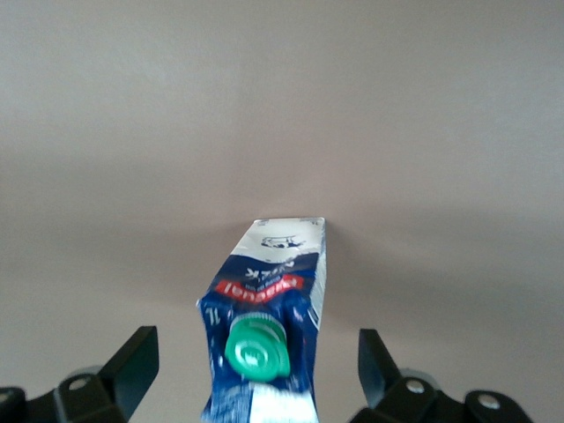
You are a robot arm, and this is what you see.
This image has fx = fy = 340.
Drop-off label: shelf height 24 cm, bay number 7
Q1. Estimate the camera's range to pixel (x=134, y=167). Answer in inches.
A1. 14.4 inches.

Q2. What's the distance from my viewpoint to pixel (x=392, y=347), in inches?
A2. 14.8 inches.

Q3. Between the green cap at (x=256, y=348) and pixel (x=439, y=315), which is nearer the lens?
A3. The green cap at (x=256, y=348).

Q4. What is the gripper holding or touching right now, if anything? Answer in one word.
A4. Nothing

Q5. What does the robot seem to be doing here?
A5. It seems to be lining up its open gripper to pick up a carton.

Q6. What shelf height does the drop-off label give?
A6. The label gives a shelf height of 24 cm.

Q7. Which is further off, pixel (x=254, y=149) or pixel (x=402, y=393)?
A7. Pixel (x=254, y=149).

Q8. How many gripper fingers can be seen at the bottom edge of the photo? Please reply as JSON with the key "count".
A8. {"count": 2}

